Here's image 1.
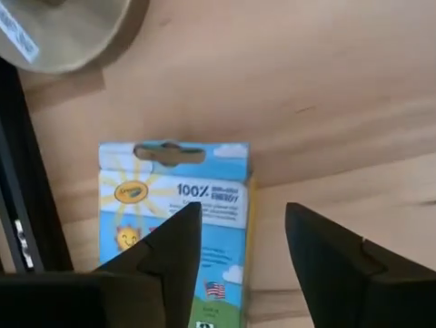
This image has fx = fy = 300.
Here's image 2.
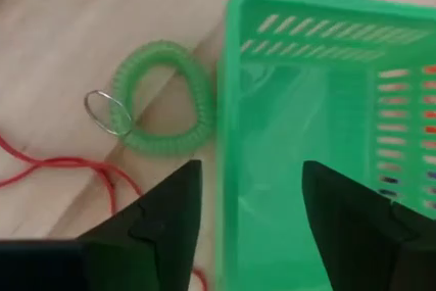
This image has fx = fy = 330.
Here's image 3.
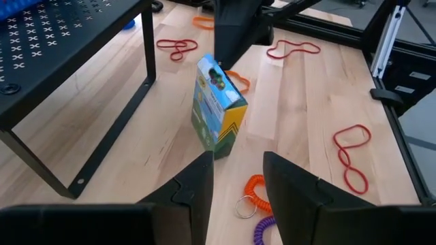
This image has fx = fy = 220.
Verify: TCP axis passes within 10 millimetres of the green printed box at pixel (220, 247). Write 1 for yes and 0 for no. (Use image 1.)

0

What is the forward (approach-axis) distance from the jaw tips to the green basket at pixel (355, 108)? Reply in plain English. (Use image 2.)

Around 74 millimetres to go.

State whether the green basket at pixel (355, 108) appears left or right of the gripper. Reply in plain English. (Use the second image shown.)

Pretty sure it's right.

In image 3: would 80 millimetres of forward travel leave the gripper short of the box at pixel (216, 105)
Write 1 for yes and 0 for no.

1

